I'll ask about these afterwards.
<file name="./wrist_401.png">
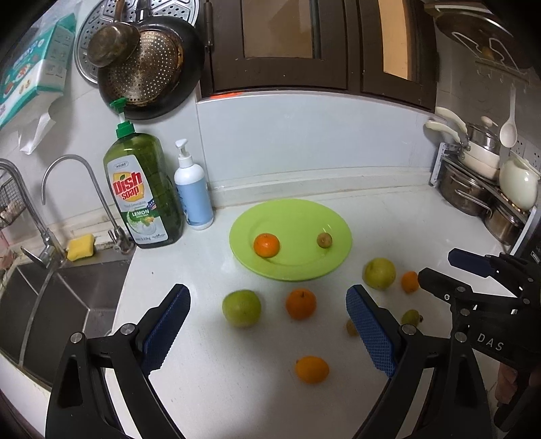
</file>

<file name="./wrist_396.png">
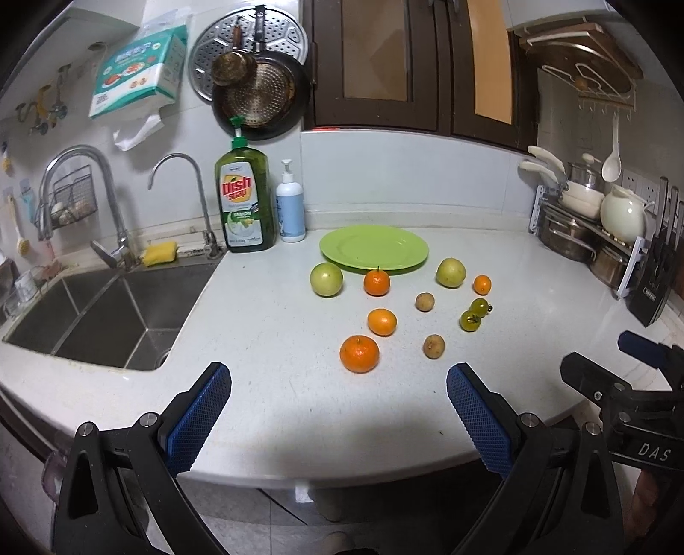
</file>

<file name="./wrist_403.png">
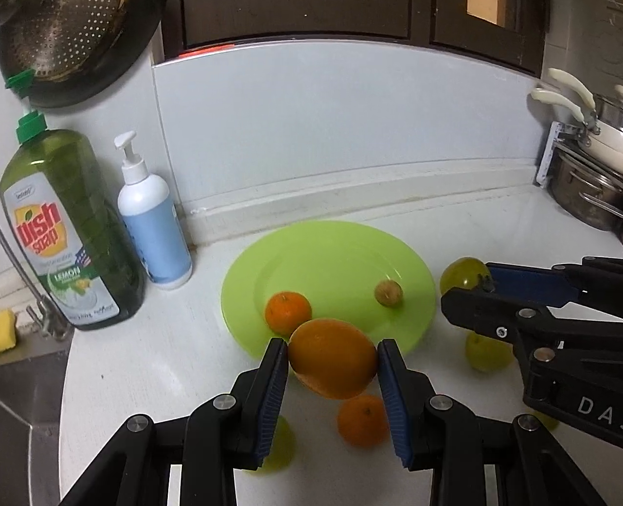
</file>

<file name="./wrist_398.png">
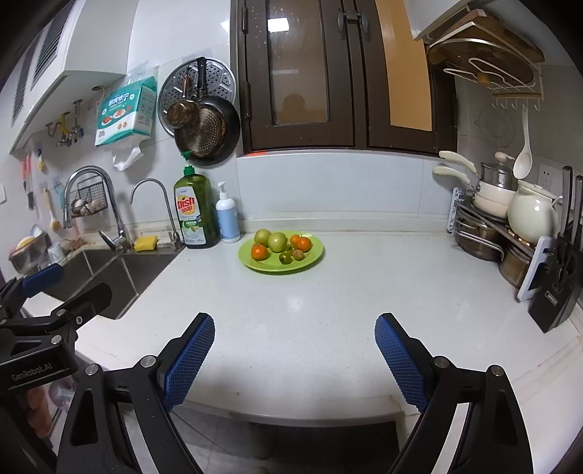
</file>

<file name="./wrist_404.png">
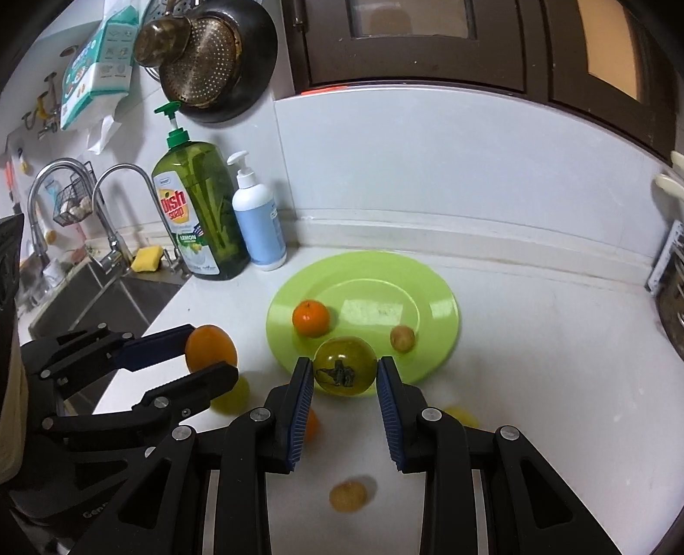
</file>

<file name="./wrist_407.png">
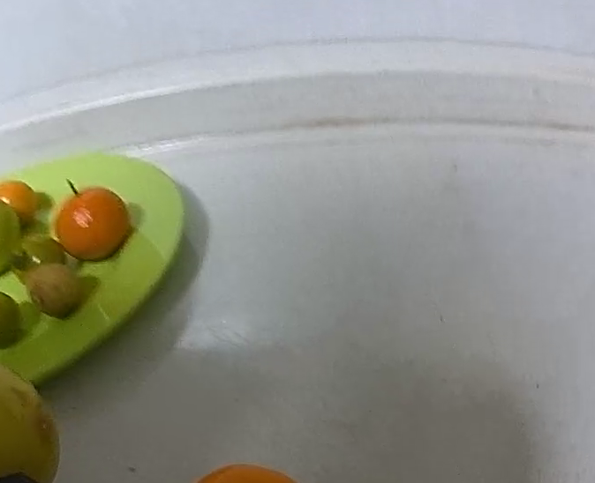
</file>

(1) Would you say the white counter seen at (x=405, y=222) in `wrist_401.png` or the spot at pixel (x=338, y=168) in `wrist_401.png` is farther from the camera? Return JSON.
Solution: {"result": "spot at pixel (x=338, y=168) in `wrist_401.png`"}
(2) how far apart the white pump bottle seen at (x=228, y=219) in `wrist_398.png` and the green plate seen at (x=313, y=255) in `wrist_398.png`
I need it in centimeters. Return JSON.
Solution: {"result_cm": 27.7}
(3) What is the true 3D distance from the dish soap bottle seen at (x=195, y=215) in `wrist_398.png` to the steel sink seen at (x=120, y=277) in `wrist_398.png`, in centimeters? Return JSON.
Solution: {"result_cm": 32.1}
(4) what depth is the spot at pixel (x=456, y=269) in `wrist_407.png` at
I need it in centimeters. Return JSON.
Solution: {"result_cm": 26.7}
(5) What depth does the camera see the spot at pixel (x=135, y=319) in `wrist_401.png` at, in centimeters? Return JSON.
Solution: {"result_cm": 25.2}
